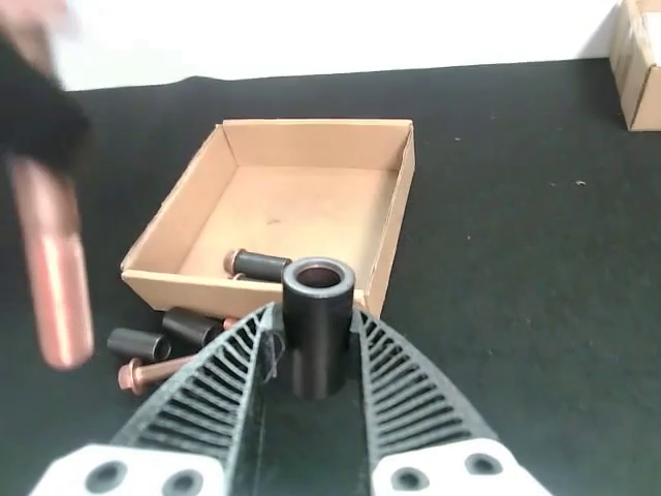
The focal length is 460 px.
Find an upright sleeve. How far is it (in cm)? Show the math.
Pixel: (318, 342)
Endpoints: (318, 257), (318, 399)
Apparent size = 399 - 257 = 142 px
Actual size ≈ 4.2 cm
Depth = focal length · actual size / apparent size = 460 · 4.2 / 142 = 13.6 cm
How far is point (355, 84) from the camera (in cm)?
48.6
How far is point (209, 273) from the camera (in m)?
0.329
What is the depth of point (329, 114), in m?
0.456
